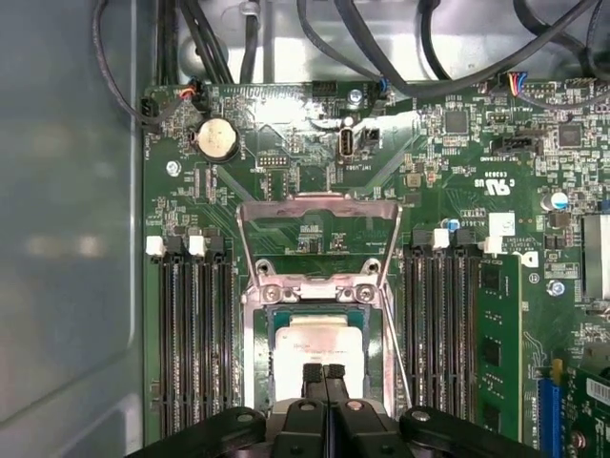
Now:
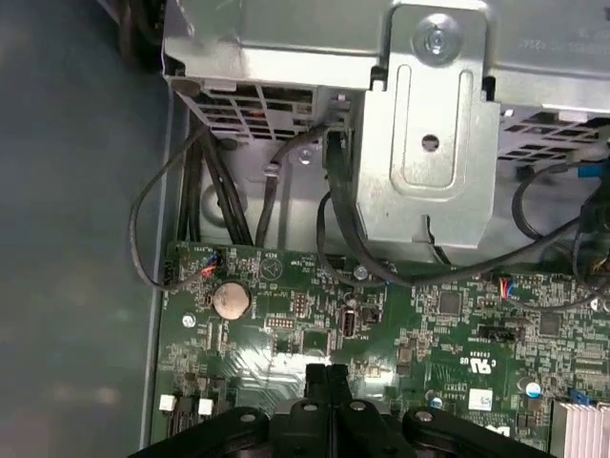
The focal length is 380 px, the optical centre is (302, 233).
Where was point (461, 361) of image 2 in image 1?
[476, 183]
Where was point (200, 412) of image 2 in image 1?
[191, 252]
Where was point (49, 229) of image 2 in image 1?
out of view
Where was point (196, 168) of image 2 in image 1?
[170, 19]
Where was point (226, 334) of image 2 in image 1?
[215, 179]
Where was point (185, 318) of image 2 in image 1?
[169, 165]
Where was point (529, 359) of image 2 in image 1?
[551, 174]
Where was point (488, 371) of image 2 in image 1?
[507, 192]
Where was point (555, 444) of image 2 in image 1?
[590, 265]
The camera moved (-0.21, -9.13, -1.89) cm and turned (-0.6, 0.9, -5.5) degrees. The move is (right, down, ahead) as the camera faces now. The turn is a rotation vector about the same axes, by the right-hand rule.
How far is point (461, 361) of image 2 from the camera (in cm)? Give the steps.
Same point in image 1: (476, 183)
Lens distortion: small
Without the rotation = (476, 183) rotated by (0.6, -0.9, 5.5) degrees = (473, 196)
Shift in y = 196 - 361 = -165 px
Pixels from centre = 196 - 233 = -37 px
Depth = (focal length * move down - pixels from centre * move ahead) / shift = (380 * (-9.13) - (-37) * (-1.89)) / (-165) = (-3469.4 - 69.93) / (-165) = -3539.33 / (-165) = 21.5 cm
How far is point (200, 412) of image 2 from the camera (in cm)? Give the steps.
Same point in image 1: (191, 252)
Lens distortion: small
Without the rotation = (191, 252) rotated by (0.6, -0.9, 5.5) degrees = (183, 237)
Shift in y = 237 - 412 = -175 px
Pixels from centre = 237 - 233 = 4 px
Depth = (focal length * move down - pixels from centre * move ahead) / shift = (380 * (-9.13) - 4 * (-1.89)) / (-175) = (-3469.4 - (-7.56)) / (-175) = -3461.84 / (-175) = 19.8 cm
